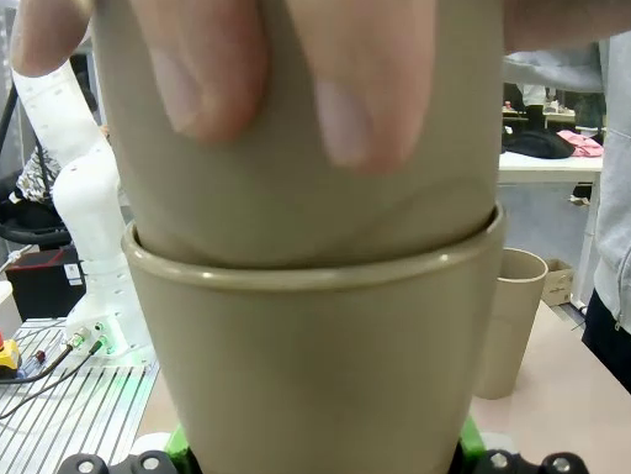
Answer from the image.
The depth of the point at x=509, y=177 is 1.73 m.
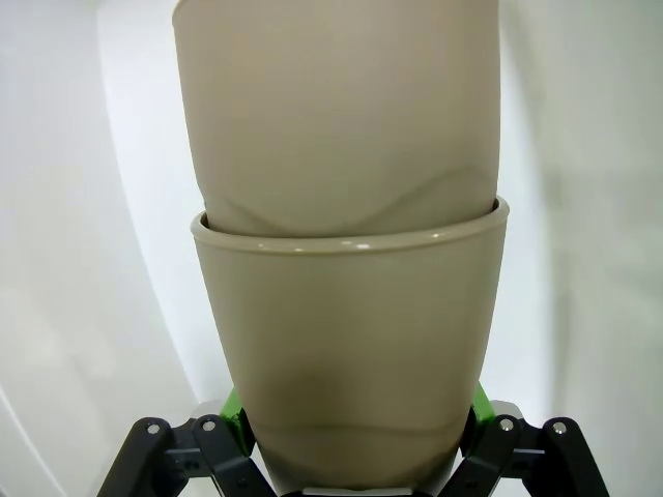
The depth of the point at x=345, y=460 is 0.09 m.
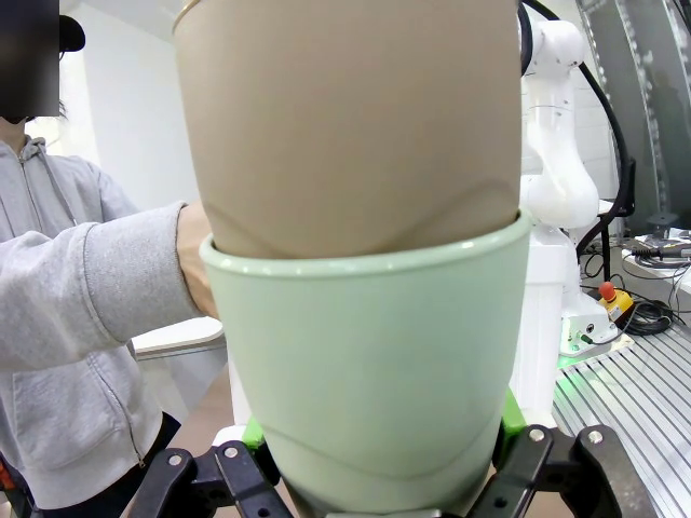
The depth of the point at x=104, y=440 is 0.49 m.
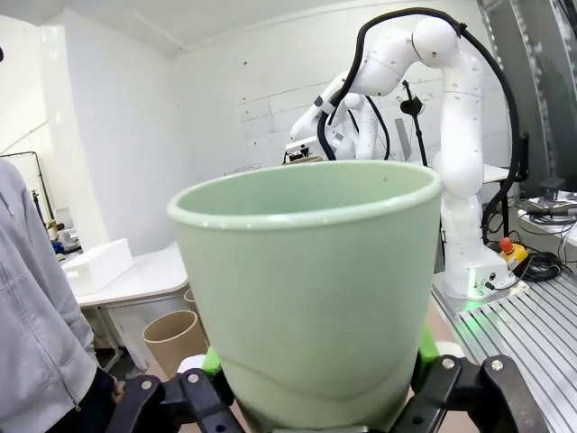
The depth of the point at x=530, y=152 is 2.86 m.
